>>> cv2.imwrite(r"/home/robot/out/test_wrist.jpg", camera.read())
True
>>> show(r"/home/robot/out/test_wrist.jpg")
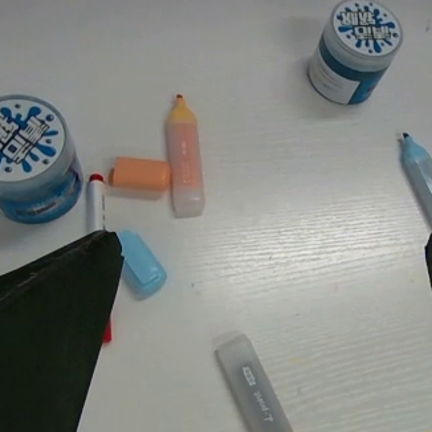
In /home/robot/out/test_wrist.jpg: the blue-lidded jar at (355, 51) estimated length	8.9 cm.
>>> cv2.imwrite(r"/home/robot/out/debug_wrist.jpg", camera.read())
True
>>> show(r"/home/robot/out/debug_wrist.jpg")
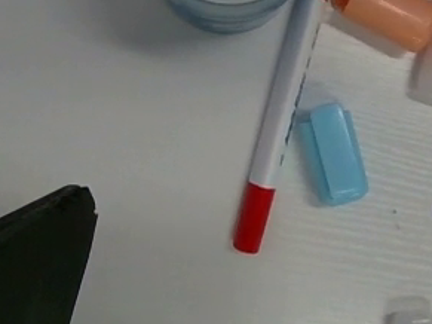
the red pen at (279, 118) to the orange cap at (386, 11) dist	6.4 cm.
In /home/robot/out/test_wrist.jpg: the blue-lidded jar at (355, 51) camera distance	41.2 cm.
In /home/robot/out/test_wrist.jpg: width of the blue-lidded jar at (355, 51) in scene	6.3 cm.
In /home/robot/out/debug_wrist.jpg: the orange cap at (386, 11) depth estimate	24.5 cm.
